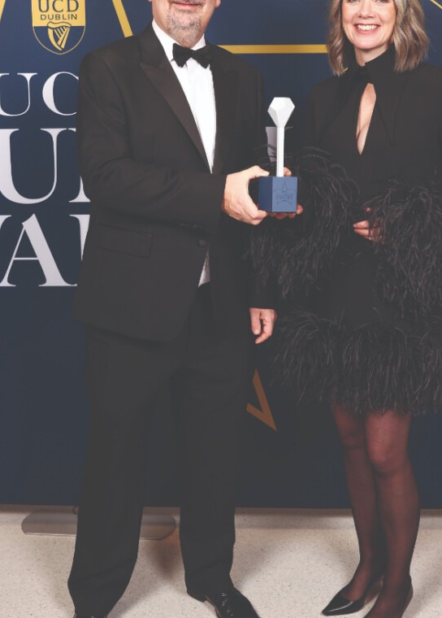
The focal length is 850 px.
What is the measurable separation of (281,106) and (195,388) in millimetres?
824

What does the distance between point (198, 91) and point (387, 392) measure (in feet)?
2.92

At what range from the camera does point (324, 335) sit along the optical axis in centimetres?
211

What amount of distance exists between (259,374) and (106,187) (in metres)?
1.16

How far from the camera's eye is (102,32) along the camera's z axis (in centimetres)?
278

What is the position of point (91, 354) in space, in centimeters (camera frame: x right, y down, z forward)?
(-34, 12, 223)

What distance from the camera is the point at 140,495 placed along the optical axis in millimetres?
2296

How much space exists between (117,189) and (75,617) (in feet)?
3.78

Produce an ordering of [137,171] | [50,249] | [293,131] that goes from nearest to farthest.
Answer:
[137,171] → [293,131] → [50,249]

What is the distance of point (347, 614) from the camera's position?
243cm

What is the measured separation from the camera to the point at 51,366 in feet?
9.85

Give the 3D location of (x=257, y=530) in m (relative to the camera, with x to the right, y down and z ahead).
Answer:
(0.13, 0.76, 2.98)

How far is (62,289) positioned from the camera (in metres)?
2.94

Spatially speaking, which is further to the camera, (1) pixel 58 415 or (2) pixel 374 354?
(1) pixel 58 415

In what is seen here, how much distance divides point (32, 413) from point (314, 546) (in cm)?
107

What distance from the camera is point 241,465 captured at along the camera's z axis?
3052mm

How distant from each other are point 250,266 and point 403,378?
0.51 m

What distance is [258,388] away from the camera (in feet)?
9.82

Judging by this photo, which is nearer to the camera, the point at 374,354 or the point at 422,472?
the point at 374,354

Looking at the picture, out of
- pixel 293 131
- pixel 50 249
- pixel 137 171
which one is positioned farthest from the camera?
pixel 50 249

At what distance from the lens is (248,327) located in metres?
2.33

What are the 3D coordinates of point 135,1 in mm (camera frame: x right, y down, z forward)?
(-280, -1003, 2758)

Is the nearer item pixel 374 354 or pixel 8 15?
pixel 374 354
